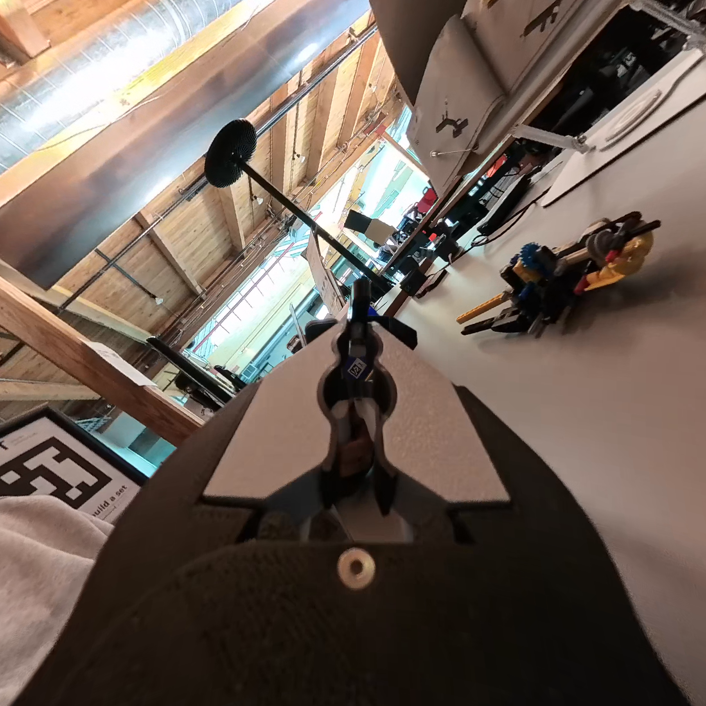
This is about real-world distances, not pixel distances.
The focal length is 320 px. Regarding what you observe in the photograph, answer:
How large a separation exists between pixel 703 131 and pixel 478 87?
23.0cm

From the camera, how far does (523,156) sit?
1690mm

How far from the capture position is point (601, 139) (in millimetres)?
432

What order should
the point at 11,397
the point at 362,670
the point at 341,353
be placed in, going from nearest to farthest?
the point at 362,670 → the point at 341,353 → the point at 11,397

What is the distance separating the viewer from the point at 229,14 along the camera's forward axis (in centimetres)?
230.4

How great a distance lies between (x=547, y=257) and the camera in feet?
0.763

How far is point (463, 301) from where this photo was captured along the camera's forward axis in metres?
0.498

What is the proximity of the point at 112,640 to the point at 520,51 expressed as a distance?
0.515m

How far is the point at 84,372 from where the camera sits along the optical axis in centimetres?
182.0

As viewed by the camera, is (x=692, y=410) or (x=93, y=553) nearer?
(x=692, y=410)

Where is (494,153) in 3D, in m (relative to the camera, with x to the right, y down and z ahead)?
(0.795, -1.113, 1.735)

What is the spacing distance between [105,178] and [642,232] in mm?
2967

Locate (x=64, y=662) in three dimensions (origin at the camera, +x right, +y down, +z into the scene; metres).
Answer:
(-0.040, 0.043, 0.045)

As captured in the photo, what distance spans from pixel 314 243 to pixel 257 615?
5.267ft

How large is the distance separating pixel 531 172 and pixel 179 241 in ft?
17.526

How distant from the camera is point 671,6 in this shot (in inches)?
111.31

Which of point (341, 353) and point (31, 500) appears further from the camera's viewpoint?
point (31, 500)

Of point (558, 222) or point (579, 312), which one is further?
point (558, 222)

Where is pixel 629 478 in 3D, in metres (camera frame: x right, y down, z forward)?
(0.120, 0.054, 0.134)

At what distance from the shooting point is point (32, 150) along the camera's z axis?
5.567 ft

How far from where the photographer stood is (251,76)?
255.8 cm

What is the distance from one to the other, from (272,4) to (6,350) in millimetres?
4332

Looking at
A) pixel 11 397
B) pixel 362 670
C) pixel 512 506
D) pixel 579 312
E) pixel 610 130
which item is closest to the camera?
pixel 362 670
